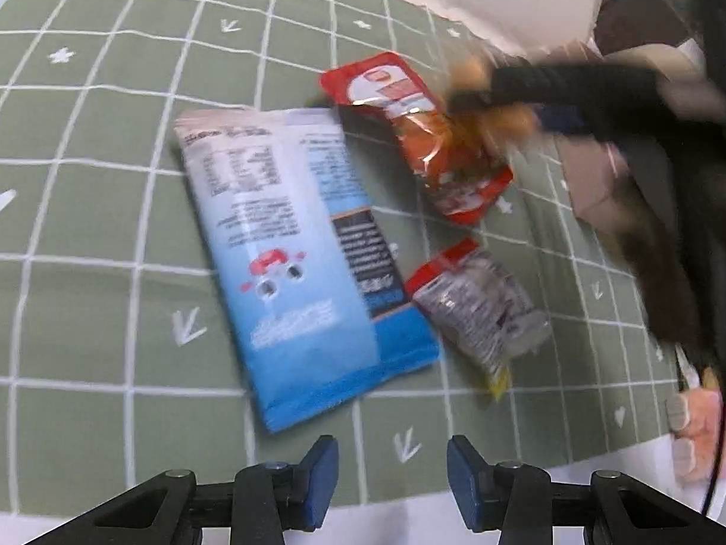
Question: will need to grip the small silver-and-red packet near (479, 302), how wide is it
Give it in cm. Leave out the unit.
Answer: 7.3

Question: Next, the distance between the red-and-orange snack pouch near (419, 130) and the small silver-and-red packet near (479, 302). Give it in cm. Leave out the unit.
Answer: 10.5

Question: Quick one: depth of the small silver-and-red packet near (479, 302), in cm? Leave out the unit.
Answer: 23.3

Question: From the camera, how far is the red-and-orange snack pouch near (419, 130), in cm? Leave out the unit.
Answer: 23.5

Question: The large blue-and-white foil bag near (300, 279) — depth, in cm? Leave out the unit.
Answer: 17.7

